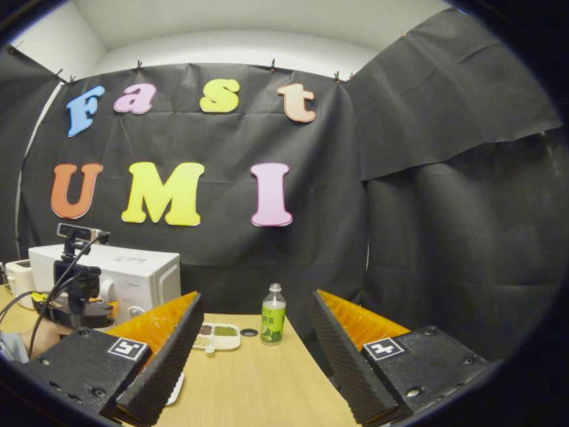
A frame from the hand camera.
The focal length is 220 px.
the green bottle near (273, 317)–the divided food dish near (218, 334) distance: 0.191 meters
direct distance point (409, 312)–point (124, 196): 1.216 meters
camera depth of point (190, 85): 0.831 meters
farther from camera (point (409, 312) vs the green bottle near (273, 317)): Point (409, 312)
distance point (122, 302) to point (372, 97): 1.270 meters
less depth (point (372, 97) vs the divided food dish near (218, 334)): The divided food dish near (218, 334)
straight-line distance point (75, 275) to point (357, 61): 1.943 meters
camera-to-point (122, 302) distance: 0.346 meters
